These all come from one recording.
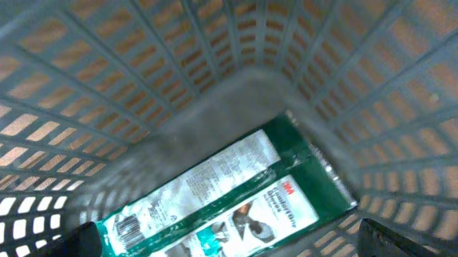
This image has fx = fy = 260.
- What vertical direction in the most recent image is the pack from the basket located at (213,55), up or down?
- down
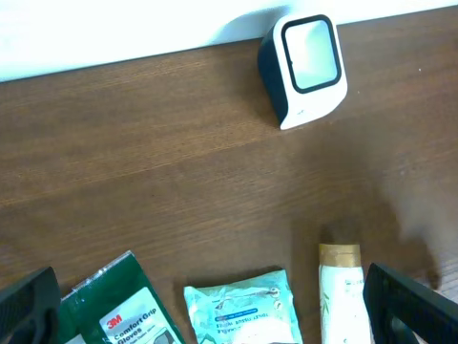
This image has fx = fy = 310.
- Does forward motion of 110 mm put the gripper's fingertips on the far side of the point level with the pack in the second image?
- no
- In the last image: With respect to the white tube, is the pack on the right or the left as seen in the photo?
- left
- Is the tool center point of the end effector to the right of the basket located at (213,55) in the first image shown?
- yes
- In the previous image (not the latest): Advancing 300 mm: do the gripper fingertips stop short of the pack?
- no
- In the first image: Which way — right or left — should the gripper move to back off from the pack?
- right
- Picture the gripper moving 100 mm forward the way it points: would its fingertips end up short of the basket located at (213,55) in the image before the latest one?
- yes
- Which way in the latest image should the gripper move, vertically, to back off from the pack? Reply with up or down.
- up
